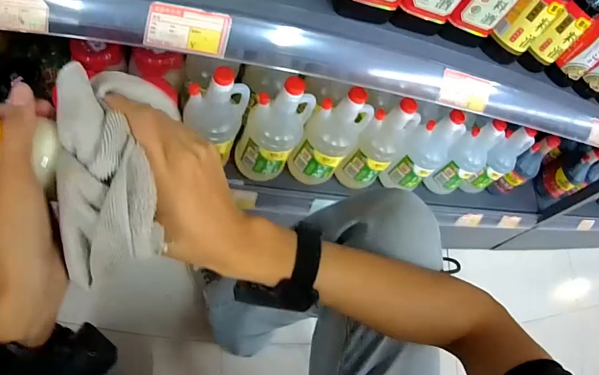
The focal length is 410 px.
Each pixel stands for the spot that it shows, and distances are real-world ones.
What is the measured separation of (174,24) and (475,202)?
2.496 ft

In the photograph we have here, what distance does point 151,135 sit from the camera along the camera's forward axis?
25.6cm

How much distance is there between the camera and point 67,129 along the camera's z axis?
0.23m

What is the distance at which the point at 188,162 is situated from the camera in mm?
277

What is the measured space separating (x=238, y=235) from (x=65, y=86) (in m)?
0.17

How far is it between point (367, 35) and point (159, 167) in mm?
249

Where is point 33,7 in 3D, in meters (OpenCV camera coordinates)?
(-0.242, -0.157, 0.289)

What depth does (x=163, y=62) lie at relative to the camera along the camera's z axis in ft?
1.96

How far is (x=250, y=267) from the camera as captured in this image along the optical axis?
311mm

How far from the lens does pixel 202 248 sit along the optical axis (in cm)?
29.3

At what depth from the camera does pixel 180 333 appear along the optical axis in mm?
772

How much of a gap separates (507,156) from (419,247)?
0.47 metres

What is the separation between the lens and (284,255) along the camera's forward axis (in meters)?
0.32

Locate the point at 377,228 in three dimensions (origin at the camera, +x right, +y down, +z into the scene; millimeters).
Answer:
(79, 42, 412)

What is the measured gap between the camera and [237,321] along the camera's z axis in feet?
2.12

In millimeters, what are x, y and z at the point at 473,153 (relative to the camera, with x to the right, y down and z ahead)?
(331, -60, 733)
